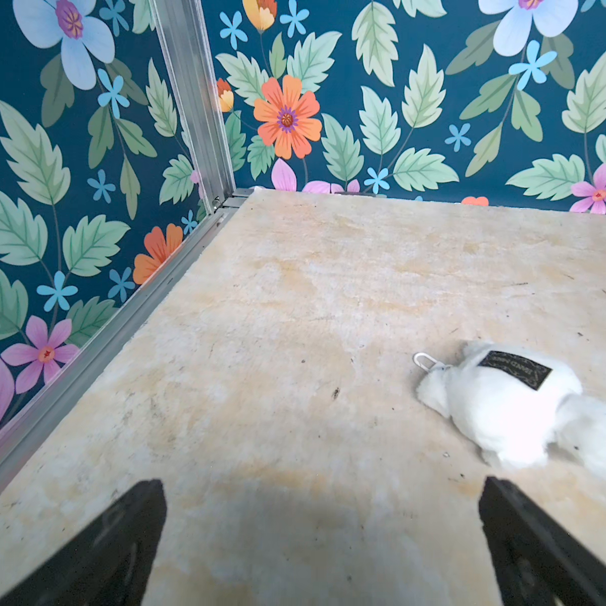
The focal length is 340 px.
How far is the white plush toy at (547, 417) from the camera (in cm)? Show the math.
Real span ≈ 5.0 cm
Edges: (540, 464), (558, 360)
Apparent span = sqrt((558 - 540)^2 + (464 - 360)^2) = 106 px
Depth = focal length * real span / apparent span = 340 * 5.0 / 106 = 16.0 cm
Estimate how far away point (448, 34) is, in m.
0.337
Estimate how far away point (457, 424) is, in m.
0.190
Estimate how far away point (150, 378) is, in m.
0.234
